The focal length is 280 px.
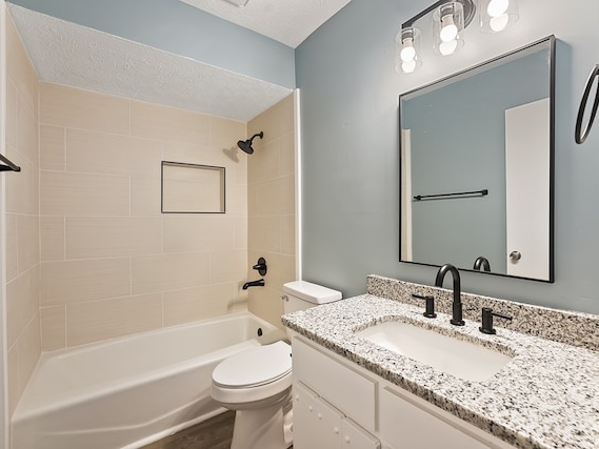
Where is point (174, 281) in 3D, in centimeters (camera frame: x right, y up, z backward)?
(-101, -46, -229)

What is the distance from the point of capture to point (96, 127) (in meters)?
2.01

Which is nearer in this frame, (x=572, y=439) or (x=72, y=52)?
(x=572, y=439)

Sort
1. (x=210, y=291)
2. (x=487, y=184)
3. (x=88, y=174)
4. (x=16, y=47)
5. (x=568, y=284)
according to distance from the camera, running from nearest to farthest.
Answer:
(x=568, y=284), (x=487, y=184), (x=16, y=47), (x=88, y=174), (x=210, y=291)

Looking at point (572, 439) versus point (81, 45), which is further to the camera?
point (81, 45)

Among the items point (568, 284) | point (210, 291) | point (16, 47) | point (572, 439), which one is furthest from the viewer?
point (210, 291)

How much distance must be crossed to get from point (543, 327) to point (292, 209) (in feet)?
4.99

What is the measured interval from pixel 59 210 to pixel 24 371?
3.16 feet

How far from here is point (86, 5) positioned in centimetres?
137

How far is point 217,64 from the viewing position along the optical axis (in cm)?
173

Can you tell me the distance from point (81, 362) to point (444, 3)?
284 centimetres

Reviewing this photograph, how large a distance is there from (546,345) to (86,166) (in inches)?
103

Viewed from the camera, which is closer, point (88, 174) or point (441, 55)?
point (441, 55)

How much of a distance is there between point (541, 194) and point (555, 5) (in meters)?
0.61

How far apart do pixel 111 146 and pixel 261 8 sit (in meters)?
1.39

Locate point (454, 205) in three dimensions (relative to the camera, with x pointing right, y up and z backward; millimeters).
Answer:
(666, 81, -1202)

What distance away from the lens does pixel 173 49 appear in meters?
1.58

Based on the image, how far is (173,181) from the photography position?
7.56 ft

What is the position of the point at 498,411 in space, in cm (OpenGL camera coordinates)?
(41, -38, -57)

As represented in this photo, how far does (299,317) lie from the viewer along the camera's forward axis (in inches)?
44.9

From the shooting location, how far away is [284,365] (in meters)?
1.52

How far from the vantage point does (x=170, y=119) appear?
7.43 ft

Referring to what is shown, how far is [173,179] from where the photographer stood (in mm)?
2303
